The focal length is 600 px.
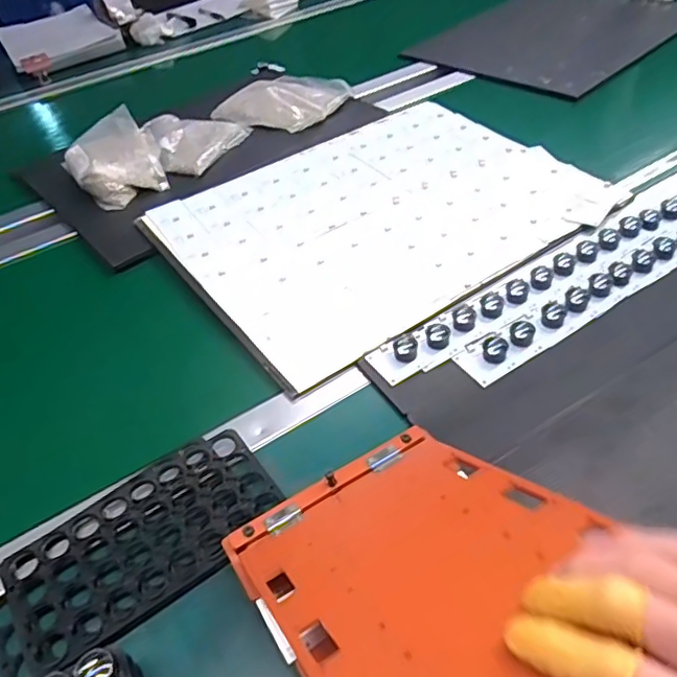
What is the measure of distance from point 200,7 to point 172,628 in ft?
4.56

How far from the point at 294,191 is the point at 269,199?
35 mm

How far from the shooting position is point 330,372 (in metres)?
0.55

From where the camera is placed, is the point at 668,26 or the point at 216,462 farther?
the point at 668,26

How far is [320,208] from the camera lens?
73.9cm

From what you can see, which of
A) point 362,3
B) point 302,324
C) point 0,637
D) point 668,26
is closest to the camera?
point 0,637

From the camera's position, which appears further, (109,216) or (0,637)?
(109,216)

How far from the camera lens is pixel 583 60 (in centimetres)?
100.1

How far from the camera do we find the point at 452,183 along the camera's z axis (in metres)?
0.75

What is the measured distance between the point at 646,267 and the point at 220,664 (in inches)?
20.50

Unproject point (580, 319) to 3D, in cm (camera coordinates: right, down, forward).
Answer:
(22.6, -1.8, 56.5)

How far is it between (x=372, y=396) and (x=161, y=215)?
39.0 centimetres

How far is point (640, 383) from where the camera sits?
0.48m

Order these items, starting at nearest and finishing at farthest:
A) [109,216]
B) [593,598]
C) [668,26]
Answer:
[593,598] < [109,216] < [668,26]

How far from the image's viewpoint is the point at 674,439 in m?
0.46

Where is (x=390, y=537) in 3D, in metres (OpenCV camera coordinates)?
(0.030, 0.116, 0.352)

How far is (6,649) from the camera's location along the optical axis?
40.3cm

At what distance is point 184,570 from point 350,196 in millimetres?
482

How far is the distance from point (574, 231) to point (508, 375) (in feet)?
0.78

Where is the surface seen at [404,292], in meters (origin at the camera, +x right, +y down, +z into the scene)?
(0.068, -0.048, 0.618)

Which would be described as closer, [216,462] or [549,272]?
[216,462]

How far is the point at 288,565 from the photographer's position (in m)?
0.36

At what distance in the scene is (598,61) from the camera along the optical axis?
1.02 m
